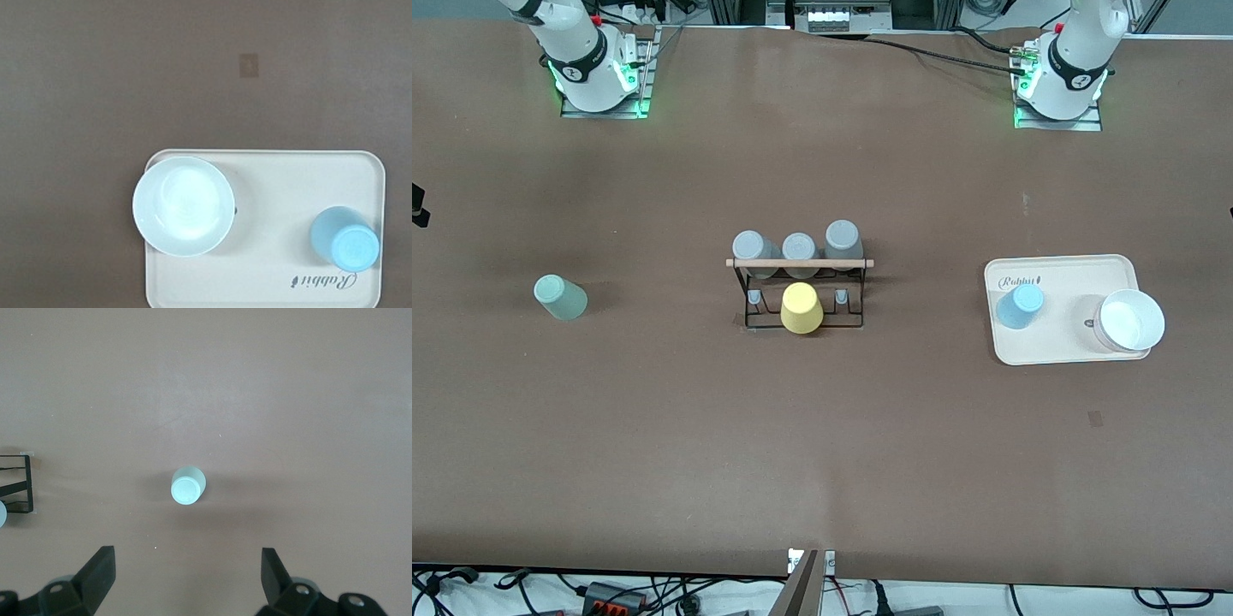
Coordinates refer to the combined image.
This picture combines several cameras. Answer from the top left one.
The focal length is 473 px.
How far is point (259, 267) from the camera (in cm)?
61.6
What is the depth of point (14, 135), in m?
0.59
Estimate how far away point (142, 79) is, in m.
0.59
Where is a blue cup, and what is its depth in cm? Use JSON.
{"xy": [345, 240], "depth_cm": 52.6}
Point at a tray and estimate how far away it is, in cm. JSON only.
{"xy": [260, 296], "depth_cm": 61.9}
